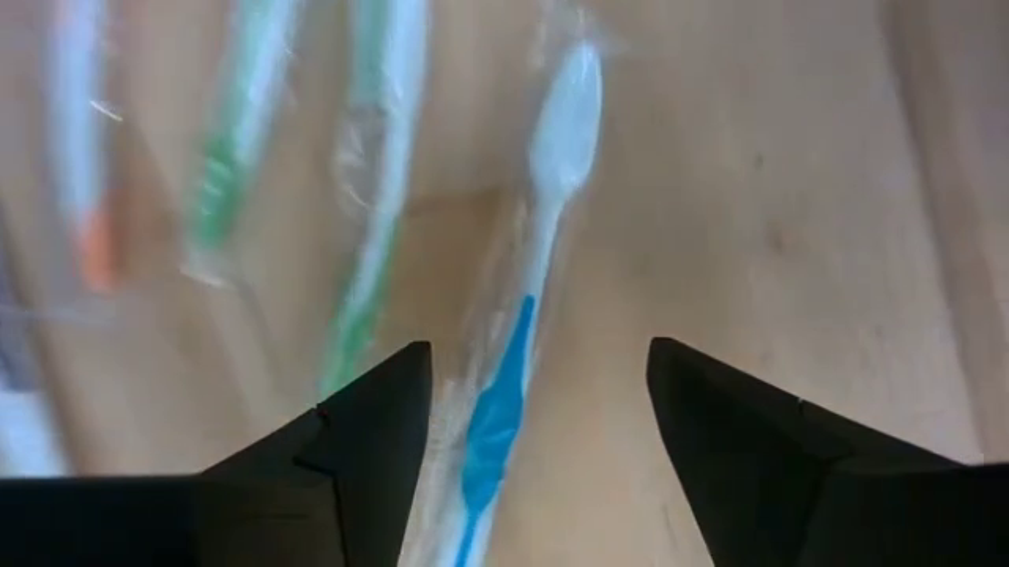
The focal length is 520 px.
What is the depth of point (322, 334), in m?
0.134
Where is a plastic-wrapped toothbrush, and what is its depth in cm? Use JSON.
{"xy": [254, 88], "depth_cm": 12.4}
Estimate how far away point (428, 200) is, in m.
0.127
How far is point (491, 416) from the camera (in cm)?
13.5
